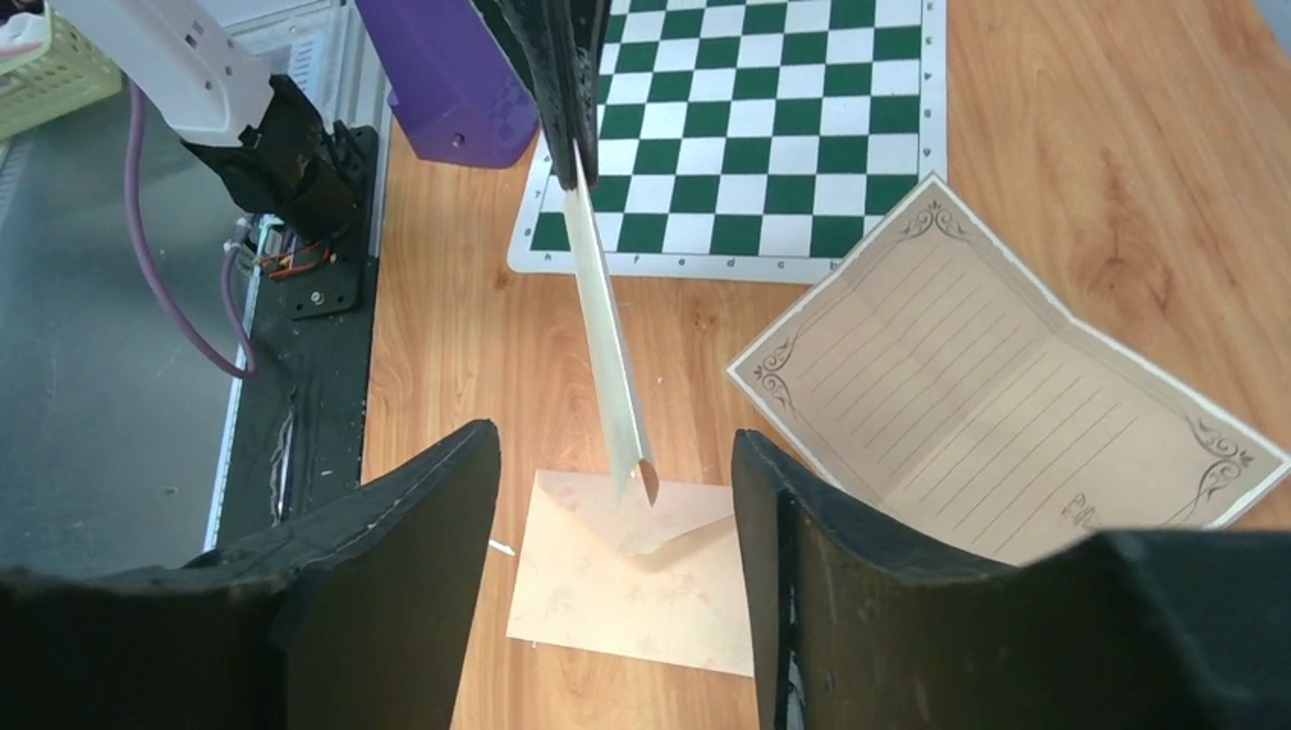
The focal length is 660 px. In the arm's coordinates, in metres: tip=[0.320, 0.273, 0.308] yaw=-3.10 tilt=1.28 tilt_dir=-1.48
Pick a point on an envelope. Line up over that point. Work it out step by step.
Envelope: pixel (629, 578)
Going straight down, the gripper lands at: (712, 567)
Offset right in the picture ≈ -0.054 m
Offset up in the picture ≈ -0.006 m
Picture right, in the arm's axes = (cos(yaw), sin(yaw)) = (cos(-3.10), sin(-3.10)) = (-0.999, -0.042)
Picture up, in the arm's axes = (-sin(yaw), cos(yaw)) = (0.042, -0.999)
Move = offset right · picture right + offset up · picture up = -0.054 · (-0.999, -0.042) + (-0.006) · (0.042, -0.999) = (0.054, 0.008) m
Target = tip + move = (0.320, 0.273) + (0.054, 0.008) = (0.374, 0.281) m
Length of the move = √(0.054² + 0.008²) = 0.055 m
Already lined up (within 0.02 m)? 0.055 ≥ 0.02, so no
